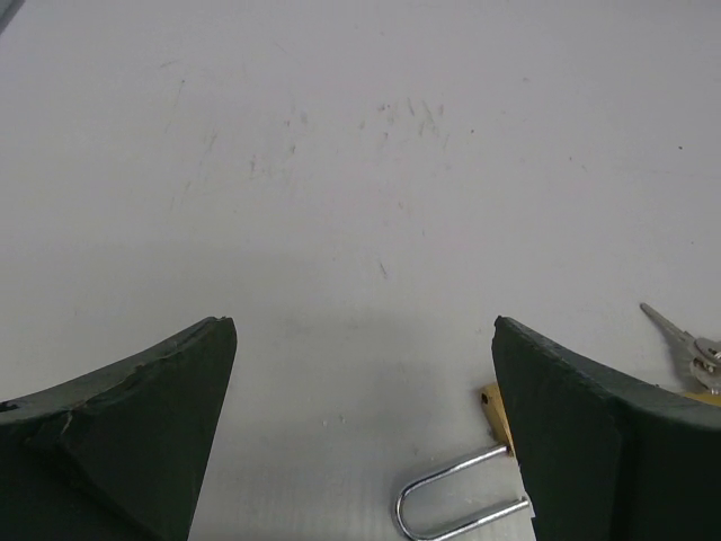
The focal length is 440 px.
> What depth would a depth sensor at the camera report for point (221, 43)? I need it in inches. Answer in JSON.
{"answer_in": 11.8}
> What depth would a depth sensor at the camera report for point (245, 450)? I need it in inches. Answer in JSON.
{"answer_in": 6.9}
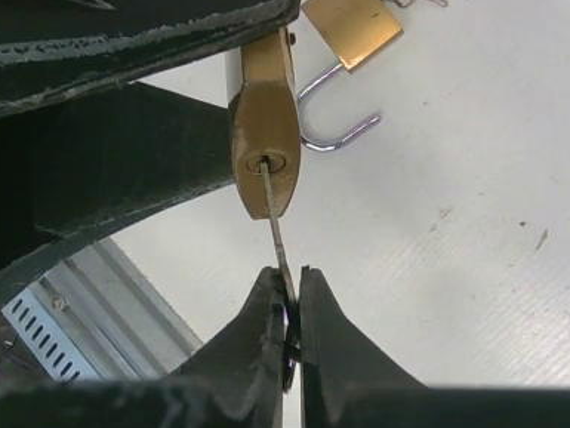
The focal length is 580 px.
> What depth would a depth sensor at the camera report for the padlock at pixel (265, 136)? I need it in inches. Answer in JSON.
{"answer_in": 5.0}
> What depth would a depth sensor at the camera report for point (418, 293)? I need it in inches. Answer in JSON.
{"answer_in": 16.2}
